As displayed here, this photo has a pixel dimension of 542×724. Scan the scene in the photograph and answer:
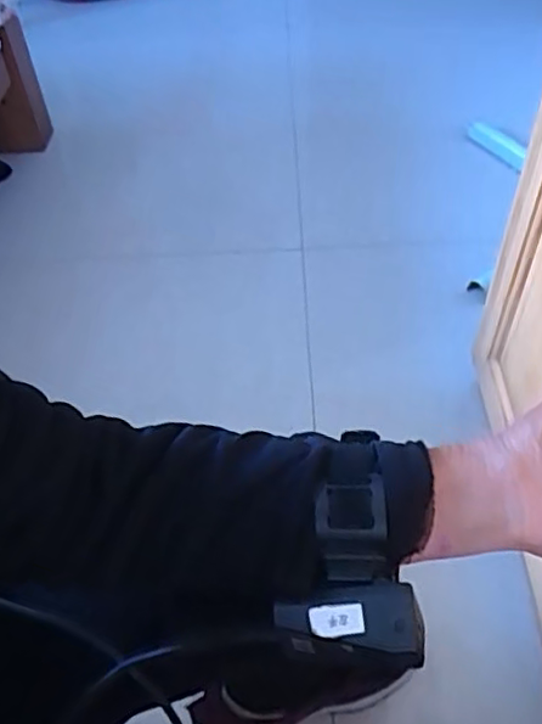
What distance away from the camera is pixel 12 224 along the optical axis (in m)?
1.25

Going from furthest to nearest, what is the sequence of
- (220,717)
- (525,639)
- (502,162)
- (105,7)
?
(105,7)
(502,162)
(525,639)
(220,717)

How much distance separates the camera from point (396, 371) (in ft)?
3.56

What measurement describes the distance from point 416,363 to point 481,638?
0.40m

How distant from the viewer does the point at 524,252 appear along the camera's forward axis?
731 mm

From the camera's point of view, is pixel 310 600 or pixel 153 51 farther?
pixel 153 51

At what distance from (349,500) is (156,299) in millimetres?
884

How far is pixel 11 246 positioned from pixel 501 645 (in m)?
0.97

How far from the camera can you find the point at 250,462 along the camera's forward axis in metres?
0.38

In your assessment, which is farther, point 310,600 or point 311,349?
point 311,349

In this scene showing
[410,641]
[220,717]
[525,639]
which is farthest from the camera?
[525,639]

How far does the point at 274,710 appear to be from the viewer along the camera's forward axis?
0.68 metres

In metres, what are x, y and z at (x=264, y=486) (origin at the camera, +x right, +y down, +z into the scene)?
(-0.004, 0.062, 0.371)

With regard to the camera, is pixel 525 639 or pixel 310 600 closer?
pixel 310 600

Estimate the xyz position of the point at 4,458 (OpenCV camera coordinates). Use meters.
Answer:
(-0.122, 0.043, 0.326)

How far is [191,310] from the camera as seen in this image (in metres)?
1.18

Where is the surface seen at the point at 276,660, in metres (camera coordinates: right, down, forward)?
(0.004, 0.270, 0.680)

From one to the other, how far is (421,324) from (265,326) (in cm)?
24.5

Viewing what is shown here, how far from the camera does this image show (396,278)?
1.10 m

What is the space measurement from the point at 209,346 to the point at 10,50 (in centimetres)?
61.9

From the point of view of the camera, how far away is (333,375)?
1.11m

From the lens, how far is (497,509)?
1.179 feet

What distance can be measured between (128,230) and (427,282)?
524mm
